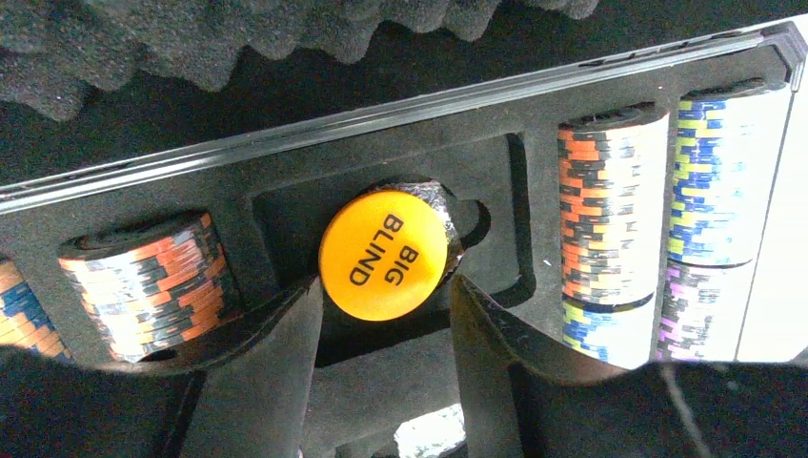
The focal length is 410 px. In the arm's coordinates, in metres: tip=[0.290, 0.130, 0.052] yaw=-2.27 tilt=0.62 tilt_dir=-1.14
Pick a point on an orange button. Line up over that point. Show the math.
Orange button: pixel (385, 247)
Where the gripper would land: (386, 279)
Offset right in the image ≈ -0.002 m
Offset up in the image ≈ 0.014 m
Image right, in the arm's axes = (cos(yaw), sin(yaw)) = (cos(-2.27), sin(-2.27)) = (-0.644, -0.765)
Image up, in the arm's axes = (-sin(yaw), cos(yaw)) = (0.765, -0.644)
Move = offset right × image right + offset up × image up = -0.002 × (-0.644, -0.765) + 0.014 × (0.765, -0.644) = (0.012, -0.007) m
Target = tip + move = (0.290, 0.130) + (0.012, -0.007) = (0.302, 0.123) m
Length of the move = √(0.012² + (-0.007)²) = 0.014 m
Lined up before the move (within 0.02 m)? 0.014 < 0.02, so yes
